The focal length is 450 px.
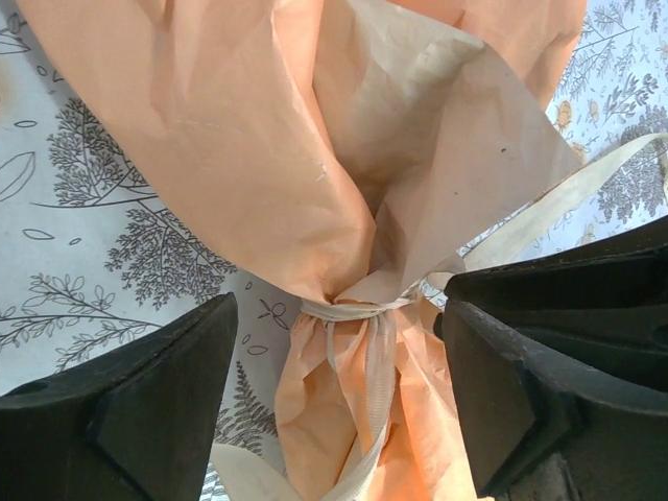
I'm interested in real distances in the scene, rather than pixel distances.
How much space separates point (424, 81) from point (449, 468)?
0.472ft

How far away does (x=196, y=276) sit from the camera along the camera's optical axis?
0.621 ft

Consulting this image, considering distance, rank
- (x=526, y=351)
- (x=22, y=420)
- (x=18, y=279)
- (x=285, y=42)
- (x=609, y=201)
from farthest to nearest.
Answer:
(x=609, y=201) > (x=18, y=279) > (x=285, y=42) > (x=526, y=351) > (x=22, y=420)

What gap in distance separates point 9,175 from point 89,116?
3.3 cm

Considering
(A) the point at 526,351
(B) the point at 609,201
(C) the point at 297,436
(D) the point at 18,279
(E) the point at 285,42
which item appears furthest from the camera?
(B) the point at 609,201

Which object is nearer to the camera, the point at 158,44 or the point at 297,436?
the point at 158,44

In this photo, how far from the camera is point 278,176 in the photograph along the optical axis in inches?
5.38

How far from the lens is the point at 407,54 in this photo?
0.135 m

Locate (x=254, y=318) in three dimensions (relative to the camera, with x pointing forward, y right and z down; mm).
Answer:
(205, -36, 31)

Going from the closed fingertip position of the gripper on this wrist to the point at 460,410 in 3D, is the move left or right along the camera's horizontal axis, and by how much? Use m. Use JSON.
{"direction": "right", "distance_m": 0.035}

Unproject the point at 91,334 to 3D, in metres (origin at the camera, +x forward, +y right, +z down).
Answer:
(0.169, -0.091, 0.031)

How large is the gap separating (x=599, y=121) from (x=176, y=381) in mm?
389

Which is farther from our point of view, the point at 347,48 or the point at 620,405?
the point at 347,48

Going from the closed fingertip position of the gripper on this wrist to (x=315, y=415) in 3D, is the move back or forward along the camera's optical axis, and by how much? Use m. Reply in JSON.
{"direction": "forward", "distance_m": 0.032}

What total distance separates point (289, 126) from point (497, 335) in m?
0.079

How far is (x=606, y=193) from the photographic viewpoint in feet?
1.240

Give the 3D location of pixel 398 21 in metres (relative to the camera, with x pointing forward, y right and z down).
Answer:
(0.132, 0.019, -0.068)

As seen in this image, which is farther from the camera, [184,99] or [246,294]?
[246,294]

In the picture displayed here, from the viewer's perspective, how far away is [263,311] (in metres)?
0.208

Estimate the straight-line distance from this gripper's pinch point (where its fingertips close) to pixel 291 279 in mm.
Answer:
20

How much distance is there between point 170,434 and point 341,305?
0.253 ft

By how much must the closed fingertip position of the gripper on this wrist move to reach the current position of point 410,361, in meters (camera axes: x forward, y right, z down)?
(0.016, 0.026, 0.021)

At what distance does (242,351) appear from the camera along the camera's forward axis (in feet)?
0.669

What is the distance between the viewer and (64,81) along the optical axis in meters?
0.157

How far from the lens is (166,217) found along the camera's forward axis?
7.11 inches

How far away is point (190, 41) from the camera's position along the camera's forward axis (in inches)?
4.97

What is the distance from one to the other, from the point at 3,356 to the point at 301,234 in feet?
0.364
